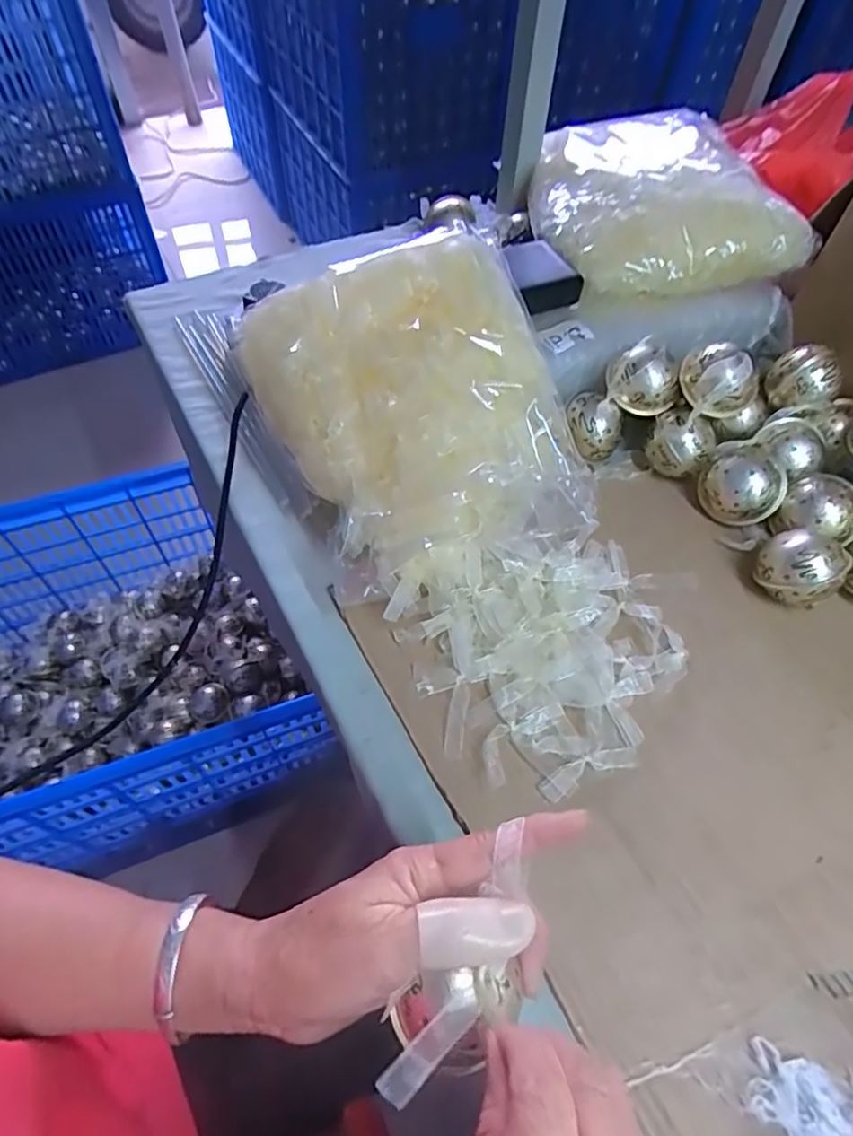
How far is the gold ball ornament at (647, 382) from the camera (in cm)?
50.5
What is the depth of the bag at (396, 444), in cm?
44.0
